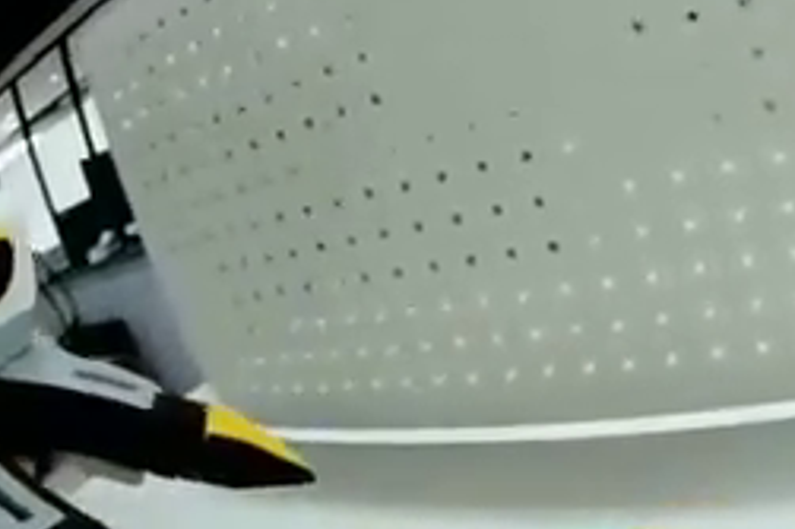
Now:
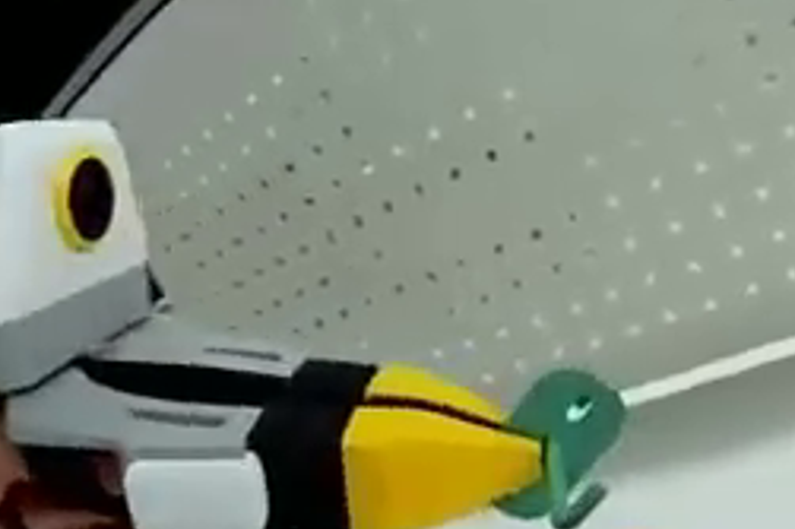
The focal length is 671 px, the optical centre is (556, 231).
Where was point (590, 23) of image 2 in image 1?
[609, 54]
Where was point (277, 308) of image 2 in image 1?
[243, 268]
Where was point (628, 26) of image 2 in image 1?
[647, 65]
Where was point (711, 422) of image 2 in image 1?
[649, 478]
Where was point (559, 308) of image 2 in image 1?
[519, 331]
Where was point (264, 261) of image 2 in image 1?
[240, 220]
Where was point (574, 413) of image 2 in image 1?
moved
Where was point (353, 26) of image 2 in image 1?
[369, 7]
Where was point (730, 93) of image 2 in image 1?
[736, 154]
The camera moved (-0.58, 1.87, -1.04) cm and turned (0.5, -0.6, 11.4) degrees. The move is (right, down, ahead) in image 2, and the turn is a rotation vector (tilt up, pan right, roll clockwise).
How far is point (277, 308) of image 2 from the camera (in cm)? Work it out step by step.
In image 1: (243, 268)
Lens distortion: too large to triangulate
Depth: about 45.7 cm
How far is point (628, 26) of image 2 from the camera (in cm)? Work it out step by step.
In image 1: (647, 65)
Lens distortion: too large to triangulate
Depth: about 32.8 cm
